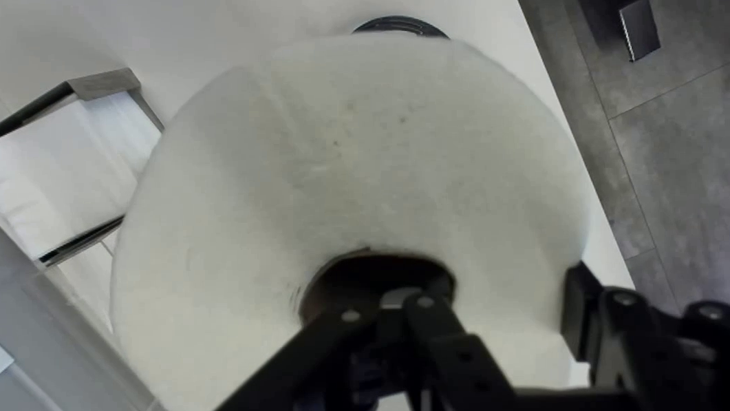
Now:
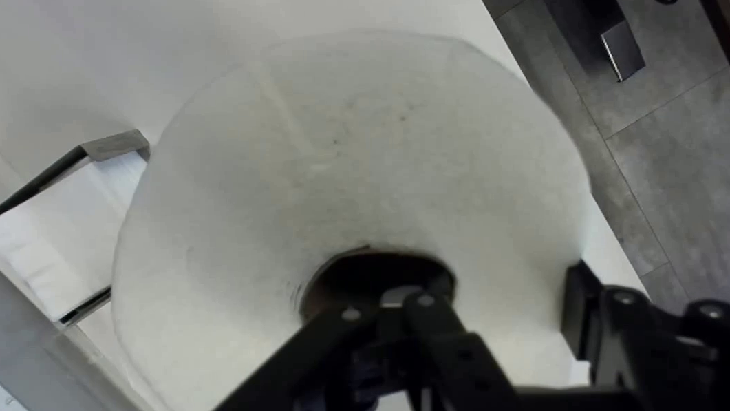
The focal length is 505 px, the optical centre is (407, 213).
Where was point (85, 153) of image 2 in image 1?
[72, 90]
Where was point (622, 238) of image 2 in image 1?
[612, 220]
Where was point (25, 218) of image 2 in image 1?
[5, 152]
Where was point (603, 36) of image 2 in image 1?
[621, 11]
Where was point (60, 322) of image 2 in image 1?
[40, 261]
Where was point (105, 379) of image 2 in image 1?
[84, 321]
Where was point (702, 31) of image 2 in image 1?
[722, 17]
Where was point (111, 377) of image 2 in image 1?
[90, 319]
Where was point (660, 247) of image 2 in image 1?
[648, 232]
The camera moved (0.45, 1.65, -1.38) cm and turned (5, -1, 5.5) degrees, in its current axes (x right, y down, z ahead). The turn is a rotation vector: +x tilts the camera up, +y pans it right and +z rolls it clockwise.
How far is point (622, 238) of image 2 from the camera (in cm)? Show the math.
In image 1: (612, 220)
Lens distortion: small
Without the rotation = (612, 220) rotated by (-5, 1, -5.5) degrees = (625, 244)
Shift in y = 244 − 238 = 6 px, too small to triangulate
Depth ≈ 163.2 cm
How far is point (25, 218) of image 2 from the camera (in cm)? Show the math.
In image 1: (5, 152)
Lens distortion: small
Without the rotation = (5, 152) rotated by (-5, 1, -5.5) degrees = (19, 234)
Shift in y = 234 − 218 = 16 px
Pixels from centre = 234 − 213 = 21 px
Depth = (focal length × move down − pixels from centre × move ahead) / shift = (505 × 1.65 − 21 × (-1.38)) / 16 = (833.25 − (-28.98)) / 16 = 862.23 / 16 = 53.9 cm
